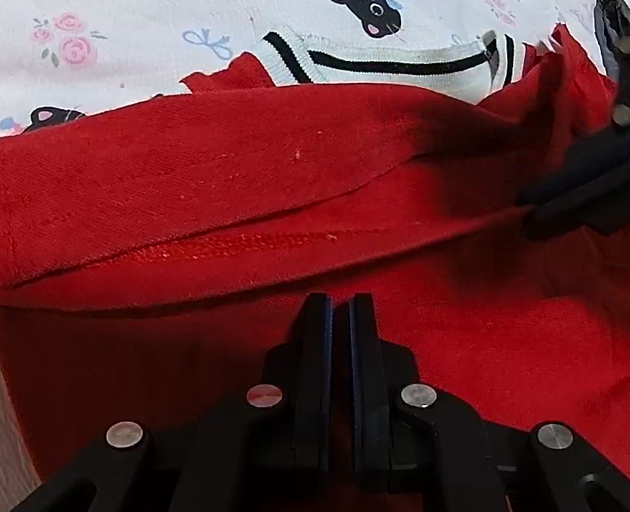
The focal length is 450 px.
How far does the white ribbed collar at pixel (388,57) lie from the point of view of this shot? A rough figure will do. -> 16 centimeters
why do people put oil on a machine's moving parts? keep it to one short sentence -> oil cuts down friction so the parts move smoothly and wear out more slowly.
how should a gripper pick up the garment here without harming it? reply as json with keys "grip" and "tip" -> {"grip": "gentle pinch on a folded edge", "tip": "lift slowly so the fabric doesn't snag or stretch"}
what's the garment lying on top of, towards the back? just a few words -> a white patterned cloth
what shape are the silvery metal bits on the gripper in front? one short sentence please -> they're round, like flat little discs.
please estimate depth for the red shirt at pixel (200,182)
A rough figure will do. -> 10 centimeters
